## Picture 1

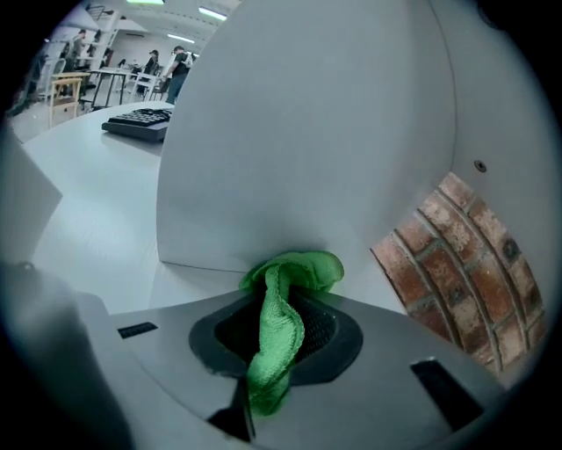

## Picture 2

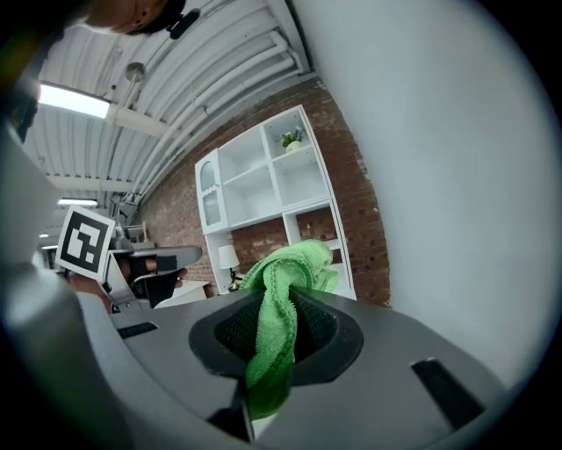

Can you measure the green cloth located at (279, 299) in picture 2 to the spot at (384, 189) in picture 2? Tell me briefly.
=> That's roughly 89.8 centimeters.
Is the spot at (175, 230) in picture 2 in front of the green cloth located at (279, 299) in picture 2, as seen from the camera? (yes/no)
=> No.
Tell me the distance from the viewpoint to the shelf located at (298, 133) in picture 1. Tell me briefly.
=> Roughly 4.5 centimeters from the viewpoint.
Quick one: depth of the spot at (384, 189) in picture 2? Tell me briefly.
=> It's 67.8 centimeters away.
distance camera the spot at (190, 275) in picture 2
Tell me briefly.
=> About 156.2 centimeters.
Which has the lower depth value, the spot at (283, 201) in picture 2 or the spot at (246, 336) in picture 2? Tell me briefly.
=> Closer: the spot at (246, 336) in picture 2
